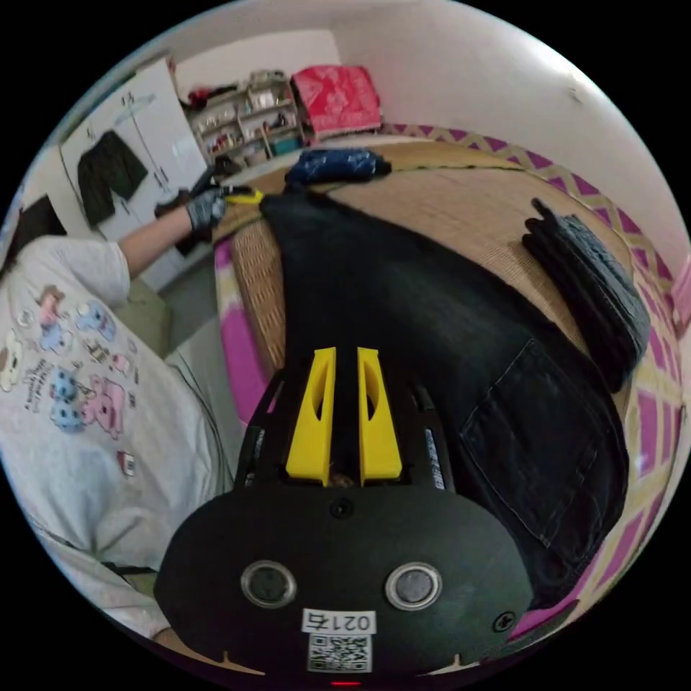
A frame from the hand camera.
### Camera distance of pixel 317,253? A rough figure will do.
Roughly 0.35 meters from the viewpoint.

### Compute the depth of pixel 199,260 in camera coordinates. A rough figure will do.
Roughly 2.13 meters.

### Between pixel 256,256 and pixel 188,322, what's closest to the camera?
Pixel 256,256 is closer to the camera.

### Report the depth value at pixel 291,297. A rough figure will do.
Close to 0.30 meters.

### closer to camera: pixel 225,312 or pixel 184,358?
Pixel 225,312 is nearer.

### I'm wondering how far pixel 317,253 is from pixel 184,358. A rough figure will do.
My estimate is 0.45 meters.

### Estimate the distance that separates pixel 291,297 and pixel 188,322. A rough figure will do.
Estimated: 2.10 meters.

